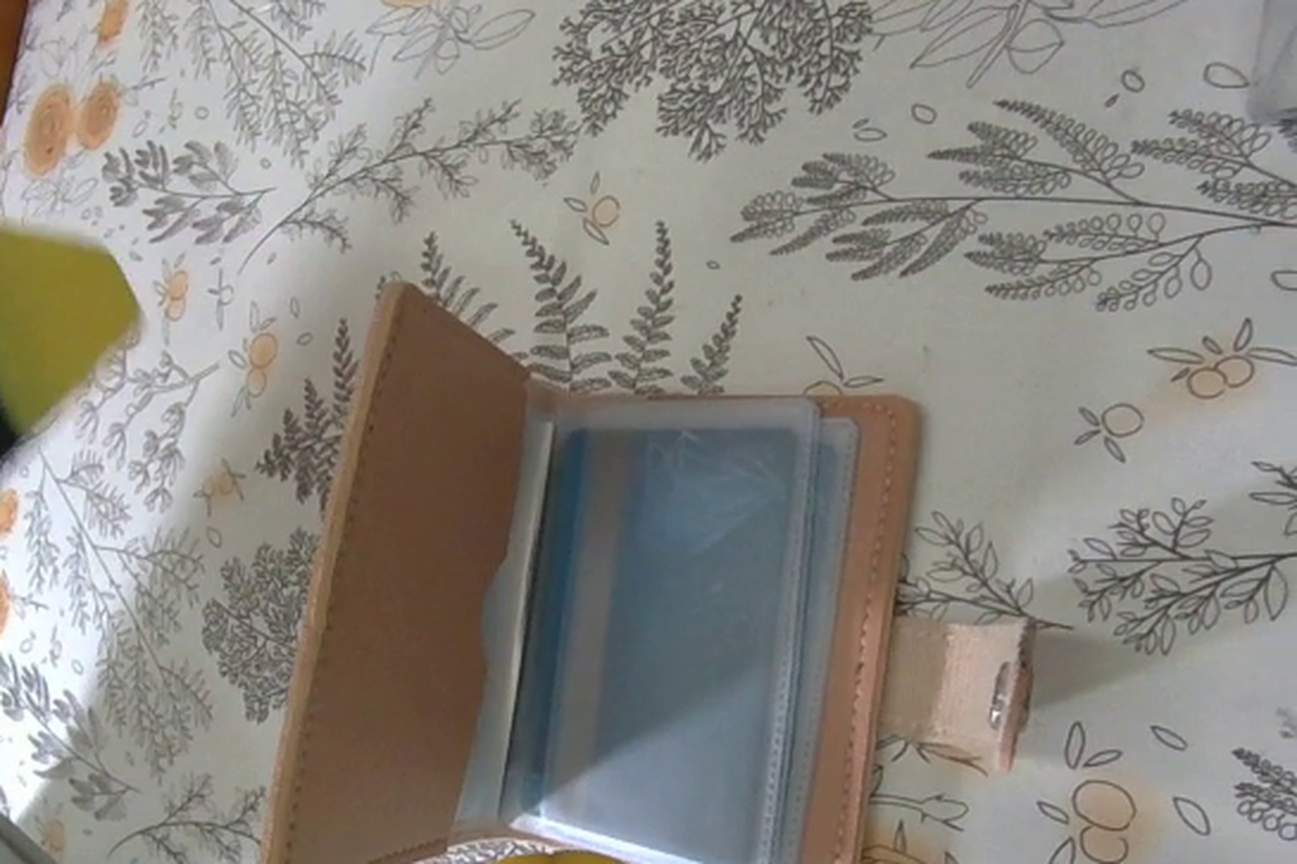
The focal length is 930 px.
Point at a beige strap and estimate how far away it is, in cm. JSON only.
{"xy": [960, 679], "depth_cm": 16.6}
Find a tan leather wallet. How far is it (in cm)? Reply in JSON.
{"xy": [389, 670], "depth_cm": 16.2}
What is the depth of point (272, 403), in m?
0.286
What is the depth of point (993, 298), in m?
0.169
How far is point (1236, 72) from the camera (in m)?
0.150
